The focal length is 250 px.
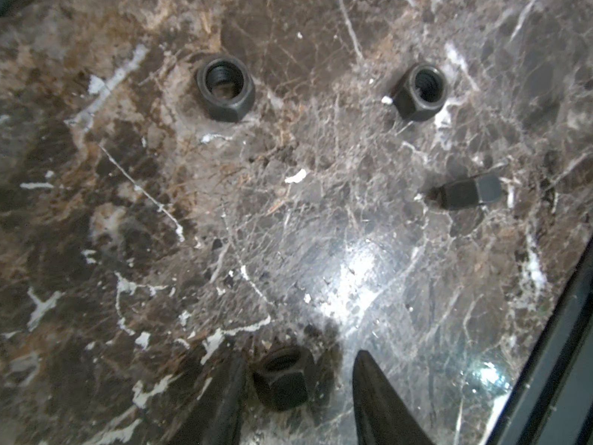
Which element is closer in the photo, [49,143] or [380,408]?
[380,408]

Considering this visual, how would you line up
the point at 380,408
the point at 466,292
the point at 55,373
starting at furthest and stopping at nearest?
the point at 466,292 → the point at 55,373 → the point at 380,408

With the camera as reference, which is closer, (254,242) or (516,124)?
(254,242)

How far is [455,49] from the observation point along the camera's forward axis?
130mm

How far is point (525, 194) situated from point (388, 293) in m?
0.09

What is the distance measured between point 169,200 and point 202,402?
68 mm

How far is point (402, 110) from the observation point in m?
0.12

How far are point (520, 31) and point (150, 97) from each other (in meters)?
0.19

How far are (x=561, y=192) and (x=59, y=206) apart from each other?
238 mm

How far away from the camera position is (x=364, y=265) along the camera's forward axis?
4.50 inches

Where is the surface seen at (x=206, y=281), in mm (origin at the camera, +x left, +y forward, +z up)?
(36, 102, -22)

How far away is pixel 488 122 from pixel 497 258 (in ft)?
0.22

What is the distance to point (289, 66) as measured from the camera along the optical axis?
11.4 centimetres

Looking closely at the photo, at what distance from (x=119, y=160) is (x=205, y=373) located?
8.6 centimetres

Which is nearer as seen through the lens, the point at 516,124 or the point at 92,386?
the point at 92,386

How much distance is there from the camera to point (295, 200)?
111 millimetres

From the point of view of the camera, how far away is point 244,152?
10.8cm

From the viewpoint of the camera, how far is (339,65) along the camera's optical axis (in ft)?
0.39

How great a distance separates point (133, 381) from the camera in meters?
0.10

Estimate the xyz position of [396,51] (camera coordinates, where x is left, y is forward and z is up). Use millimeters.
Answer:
(-49, 124, 79)

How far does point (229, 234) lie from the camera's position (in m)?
0.10

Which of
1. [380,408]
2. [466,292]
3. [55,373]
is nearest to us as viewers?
[380,408]

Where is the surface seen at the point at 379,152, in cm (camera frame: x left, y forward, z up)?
(-4.0, 11.9, 3.1)
